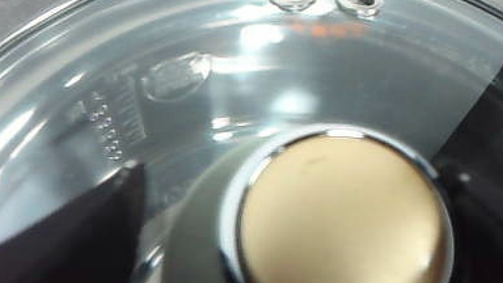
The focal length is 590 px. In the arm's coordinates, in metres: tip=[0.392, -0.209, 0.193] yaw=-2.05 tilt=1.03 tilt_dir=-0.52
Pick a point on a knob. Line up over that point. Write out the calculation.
Knob: at (343, 241)
Spot straight below the gripper: (289, 180)
Offset right in the image ≈ 0.009 m
Offset up in the image ≈ -0.020 m
Image right, in the arm's axes = (cos(yaw), sin(yaw)) = (cos(-2.05), sin(-2.05)) = (-0.461, -0.887)
Image up, in the arm's axes = (-sin(yaw), cos(yaw)) = (0.887, -0.461)
Move = offset right × image right + offset up × image up = 0.009 × (-0.461, -0.887) + (-0.020) × (0.887, -0.461) = (-0.022, 0.001) m
Target = tip + move = (0.392, -0.209) + (-0.022, 0.001) = (0.370, -0.208) m
Distance to move = √((-0.022)² + 0.001²) = 0.022 m
Lined up already (within 0.02 m)? 0.022 ≥ 0.02, so no
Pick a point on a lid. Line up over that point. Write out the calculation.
Lid: at (189, 97)
Spot straight below the gripper: (289, 180)
Offset right in the image ≈ -0.032 m
Offset up in the image ≈ 0.059 m
Image right, in the arm's axes = (cos(yaw), sin(yaw)) = (cos(-2.05), sin(-2.05)) = (-0.461, -0.887)
Image up, in the arm's axes = (-sin(yaw), cos(yaw)) = (0.887, -0.461)
Move = offset right × image right + offset up × image up = -0.032 × (-0.461, -0.887) + 0.059 × (0.887, -0.461) = (0.067, 0.001) m
Target = tip + move = (0.392, -0.209) + (0.067, 0.001) = (0.459, -0.208) m
Distance to move = √(0.067² + 0.001²) = 0.067 m
Lined up already (within 0.02 m)? 0.067 ≥ 0.02, so no
